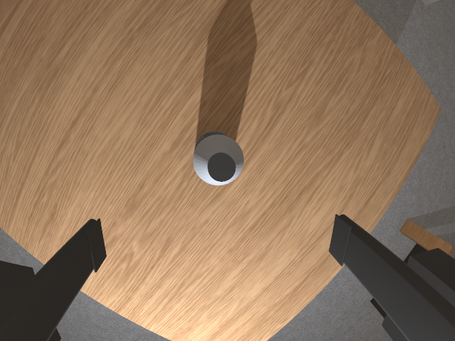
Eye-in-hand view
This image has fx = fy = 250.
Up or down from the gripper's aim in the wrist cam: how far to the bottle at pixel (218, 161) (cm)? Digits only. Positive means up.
0.6
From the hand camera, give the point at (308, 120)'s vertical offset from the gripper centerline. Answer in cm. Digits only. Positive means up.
5.2
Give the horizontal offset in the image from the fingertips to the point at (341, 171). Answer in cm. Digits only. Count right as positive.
25.5
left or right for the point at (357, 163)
right
